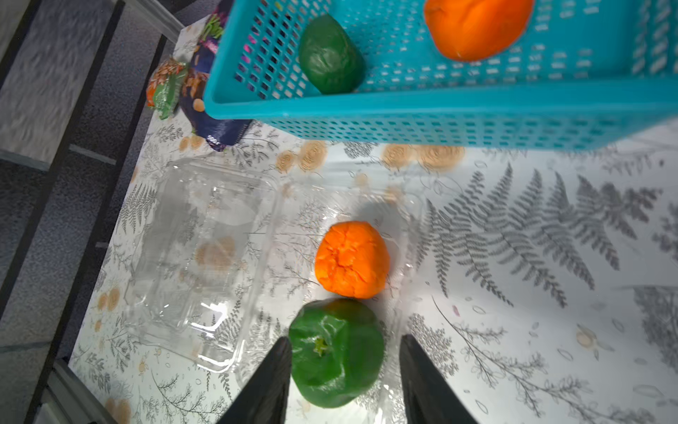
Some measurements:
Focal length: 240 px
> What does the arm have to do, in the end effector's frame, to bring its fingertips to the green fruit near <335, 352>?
0.5cm to the left, 6.4cm down, 4.4cm forward
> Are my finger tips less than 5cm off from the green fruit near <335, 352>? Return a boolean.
False
